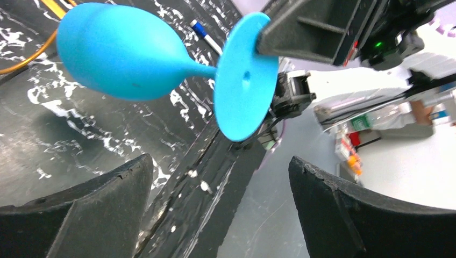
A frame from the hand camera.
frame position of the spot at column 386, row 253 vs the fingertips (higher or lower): lower
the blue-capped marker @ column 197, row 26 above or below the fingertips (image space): above
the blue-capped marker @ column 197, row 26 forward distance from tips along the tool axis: 16.1 in
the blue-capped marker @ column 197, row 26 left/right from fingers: 2.2 in left
